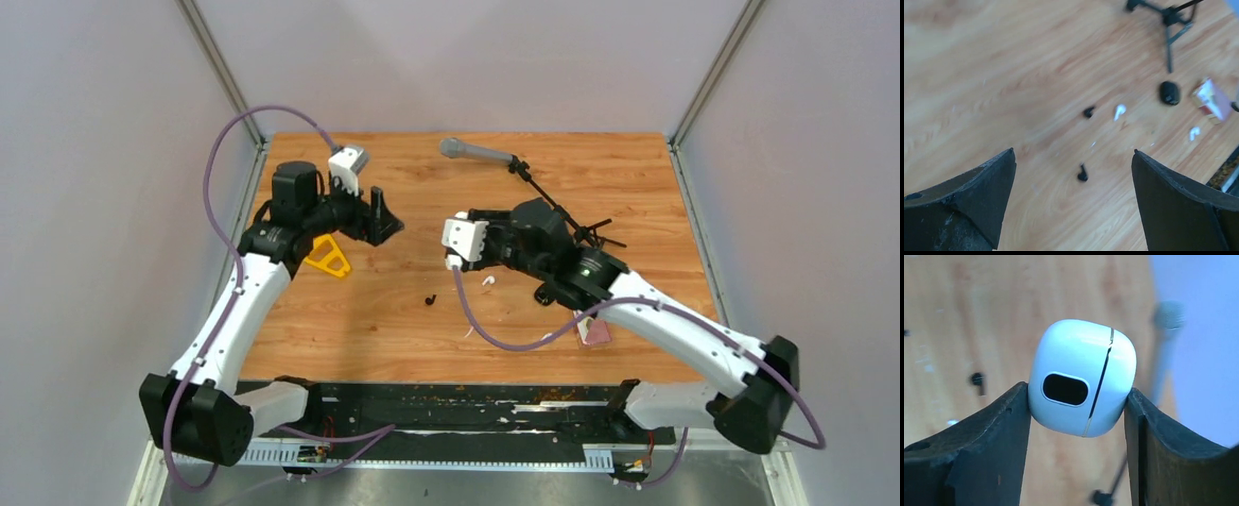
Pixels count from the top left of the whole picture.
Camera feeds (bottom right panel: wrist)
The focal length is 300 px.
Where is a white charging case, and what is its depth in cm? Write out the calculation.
Pixel: (1083, 376)
Opposite edges: (1067, 433), (1095, 323)
Apparent span = √((1095 − 1067)² + (433 − 323)²) = 114 px
True span ≈ 4.9 cm
Distance = focal length × true span / apparent span = 300 × 4.9 / 114 = 12.9 cm
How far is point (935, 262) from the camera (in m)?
0.361
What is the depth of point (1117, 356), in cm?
12.0
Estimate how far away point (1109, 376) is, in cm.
12.0
